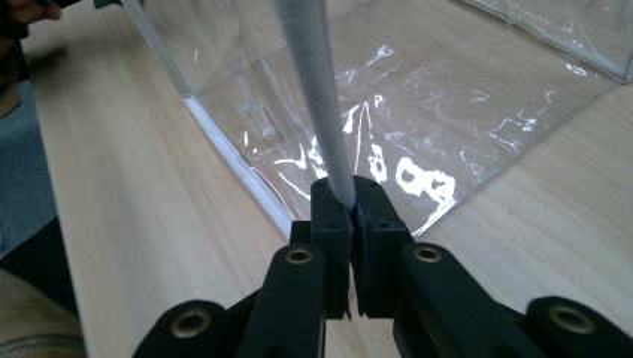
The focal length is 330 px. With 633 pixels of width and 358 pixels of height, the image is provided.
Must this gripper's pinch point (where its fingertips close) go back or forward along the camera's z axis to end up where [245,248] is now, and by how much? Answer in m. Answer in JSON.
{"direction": "forward", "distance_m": 0.079}

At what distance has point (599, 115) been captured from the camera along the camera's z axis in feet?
0.669

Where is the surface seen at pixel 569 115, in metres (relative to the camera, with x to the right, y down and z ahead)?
(0.164, -0.042, 0.207)

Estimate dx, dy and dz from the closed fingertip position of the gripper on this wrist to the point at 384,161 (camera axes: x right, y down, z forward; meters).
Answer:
(0.035, -0.020, 0.096)

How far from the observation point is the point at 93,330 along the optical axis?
0.178 metres

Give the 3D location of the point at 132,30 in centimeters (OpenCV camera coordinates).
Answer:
(-18.7, -15.3, 32.8)

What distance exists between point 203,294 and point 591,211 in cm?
21.8

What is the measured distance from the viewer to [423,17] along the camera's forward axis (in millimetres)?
275

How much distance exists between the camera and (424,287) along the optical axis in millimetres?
62

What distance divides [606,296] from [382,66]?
19.5cm

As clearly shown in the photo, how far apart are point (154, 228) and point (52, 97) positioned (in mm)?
187

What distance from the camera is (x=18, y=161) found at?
111.8cm

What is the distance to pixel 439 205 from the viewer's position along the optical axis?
188 mm

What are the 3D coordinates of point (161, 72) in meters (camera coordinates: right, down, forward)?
(-0.137, -0.096, 0.287)

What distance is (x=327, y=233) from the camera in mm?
78

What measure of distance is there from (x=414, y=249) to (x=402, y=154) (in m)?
0.143

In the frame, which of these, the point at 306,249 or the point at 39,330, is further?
the point at 39,330

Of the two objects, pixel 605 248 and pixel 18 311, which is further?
pixel 18 311

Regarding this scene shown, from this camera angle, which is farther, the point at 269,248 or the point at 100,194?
the point at 100,194

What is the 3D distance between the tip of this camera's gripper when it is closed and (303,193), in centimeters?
9.5

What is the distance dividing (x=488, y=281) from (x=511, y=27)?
0.208 metres

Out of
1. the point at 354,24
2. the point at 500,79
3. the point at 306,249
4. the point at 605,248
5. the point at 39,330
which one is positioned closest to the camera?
the point at 306,249

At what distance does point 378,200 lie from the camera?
0.302ft

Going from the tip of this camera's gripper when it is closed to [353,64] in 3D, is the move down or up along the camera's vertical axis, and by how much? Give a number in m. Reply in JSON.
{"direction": "up", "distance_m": 0.100}

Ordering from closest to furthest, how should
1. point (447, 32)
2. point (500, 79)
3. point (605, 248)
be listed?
point (605, 248)
point (500, 79)
point (447, 32)

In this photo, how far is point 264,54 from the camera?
277 mm

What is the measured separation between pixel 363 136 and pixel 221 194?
10.2 cm
